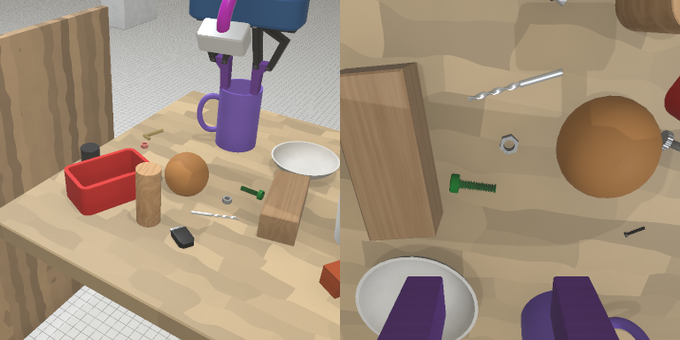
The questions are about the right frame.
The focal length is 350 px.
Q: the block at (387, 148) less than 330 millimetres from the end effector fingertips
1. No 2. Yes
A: 2
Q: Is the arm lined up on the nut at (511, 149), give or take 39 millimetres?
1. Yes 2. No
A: 1
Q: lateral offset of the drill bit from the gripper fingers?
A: 15 millimetres to the right
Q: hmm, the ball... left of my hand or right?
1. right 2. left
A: 1
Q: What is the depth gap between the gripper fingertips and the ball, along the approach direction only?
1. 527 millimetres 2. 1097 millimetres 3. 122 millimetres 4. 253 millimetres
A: 3
